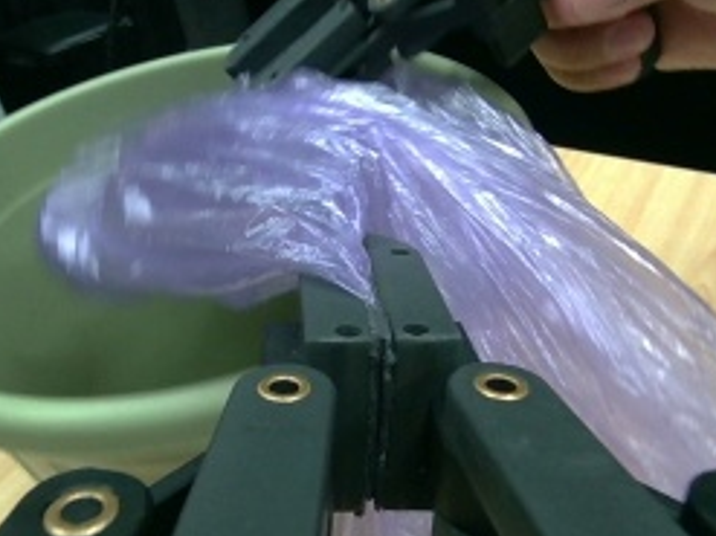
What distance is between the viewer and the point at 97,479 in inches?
2.36

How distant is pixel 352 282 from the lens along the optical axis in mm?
100

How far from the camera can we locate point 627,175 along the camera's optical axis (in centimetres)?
53.5

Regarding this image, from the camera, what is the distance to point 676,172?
0.53 metres

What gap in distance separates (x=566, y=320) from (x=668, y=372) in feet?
0.07

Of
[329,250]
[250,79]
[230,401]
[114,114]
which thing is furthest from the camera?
[114,114]

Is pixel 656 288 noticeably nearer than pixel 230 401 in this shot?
No

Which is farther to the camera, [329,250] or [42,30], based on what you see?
[42,30]

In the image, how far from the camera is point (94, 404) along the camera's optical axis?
0.13 metres

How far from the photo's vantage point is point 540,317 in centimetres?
13.1

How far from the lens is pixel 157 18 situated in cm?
202.1

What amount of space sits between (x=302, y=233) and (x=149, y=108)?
0.673ft

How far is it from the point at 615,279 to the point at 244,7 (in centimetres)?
151.4

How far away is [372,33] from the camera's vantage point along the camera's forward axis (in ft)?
0.58

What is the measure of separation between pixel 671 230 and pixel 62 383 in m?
0.42

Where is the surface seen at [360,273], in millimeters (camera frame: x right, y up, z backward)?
(0, -1, -103)

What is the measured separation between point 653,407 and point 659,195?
432 mm

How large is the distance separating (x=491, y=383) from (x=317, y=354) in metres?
0.02

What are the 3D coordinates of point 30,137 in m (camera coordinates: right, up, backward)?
(-0.141, 0.056, -0.260)

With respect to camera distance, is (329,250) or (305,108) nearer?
(329,250)

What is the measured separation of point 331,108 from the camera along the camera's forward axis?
162mm

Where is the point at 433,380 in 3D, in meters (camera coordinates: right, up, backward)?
(0.010, -0.015, -0.084)

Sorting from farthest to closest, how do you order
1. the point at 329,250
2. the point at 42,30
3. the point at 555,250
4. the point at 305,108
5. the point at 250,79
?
the point at 42,30 > the point at 250,79 > the point at 305,108 > the point at 555,250 > the point at 329,250
